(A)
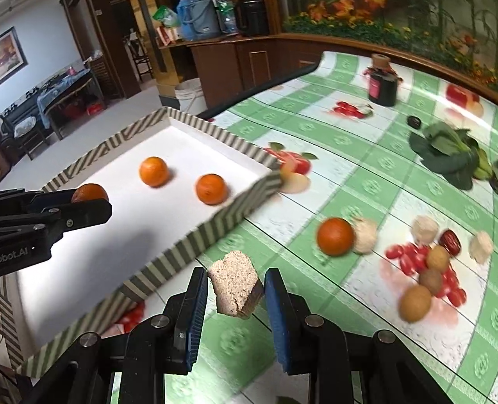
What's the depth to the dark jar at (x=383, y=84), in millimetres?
340
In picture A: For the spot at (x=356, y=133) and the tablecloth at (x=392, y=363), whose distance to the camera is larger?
spot at (x=356, y=133)
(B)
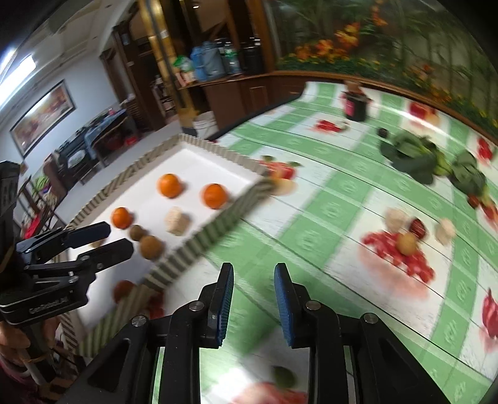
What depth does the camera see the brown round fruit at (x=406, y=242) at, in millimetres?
137
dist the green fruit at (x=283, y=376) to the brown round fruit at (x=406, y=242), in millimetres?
160
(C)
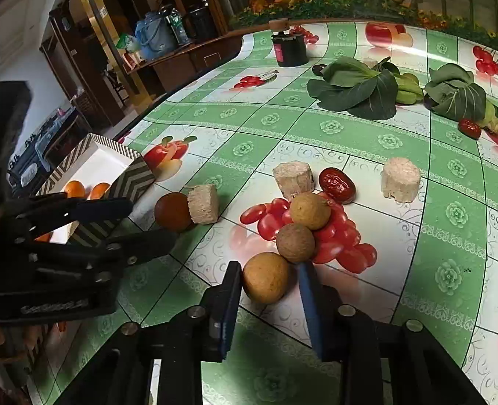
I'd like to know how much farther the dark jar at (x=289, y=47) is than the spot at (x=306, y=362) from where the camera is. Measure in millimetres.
221
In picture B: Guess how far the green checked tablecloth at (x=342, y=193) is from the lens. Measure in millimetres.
215
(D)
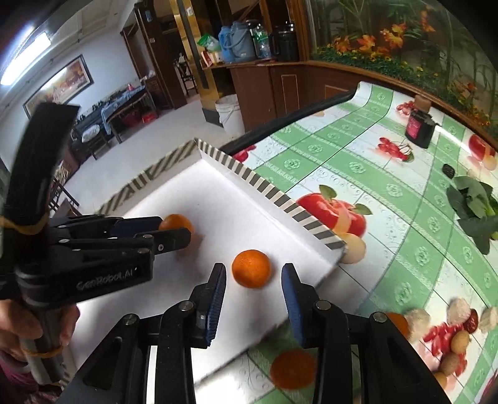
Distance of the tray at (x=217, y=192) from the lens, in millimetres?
217
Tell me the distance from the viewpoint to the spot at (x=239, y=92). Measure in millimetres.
1301
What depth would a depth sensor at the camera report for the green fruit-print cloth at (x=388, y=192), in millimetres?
185
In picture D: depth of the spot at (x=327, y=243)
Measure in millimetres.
142
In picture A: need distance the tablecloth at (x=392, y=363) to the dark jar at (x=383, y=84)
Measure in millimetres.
433
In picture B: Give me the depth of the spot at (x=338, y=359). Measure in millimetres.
46
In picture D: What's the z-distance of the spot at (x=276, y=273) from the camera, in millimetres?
157
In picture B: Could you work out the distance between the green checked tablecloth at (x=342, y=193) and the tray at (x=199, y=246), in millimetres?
177
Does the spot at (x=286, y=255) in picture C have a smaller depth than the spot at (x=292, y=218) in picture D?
yes
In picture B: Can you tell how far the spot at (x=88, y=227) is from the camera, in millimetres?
147
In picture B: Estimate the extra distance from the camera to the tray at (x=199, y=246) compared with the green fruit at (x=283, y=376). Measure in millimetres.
76
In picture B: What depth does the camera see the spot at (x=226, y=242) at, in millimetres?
205
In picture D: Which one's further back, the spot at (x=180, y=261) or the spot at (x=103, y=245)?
spot at (x=180, y=261)
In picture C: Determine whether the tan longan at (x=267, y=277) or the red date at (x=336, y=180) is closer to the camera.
tan longan
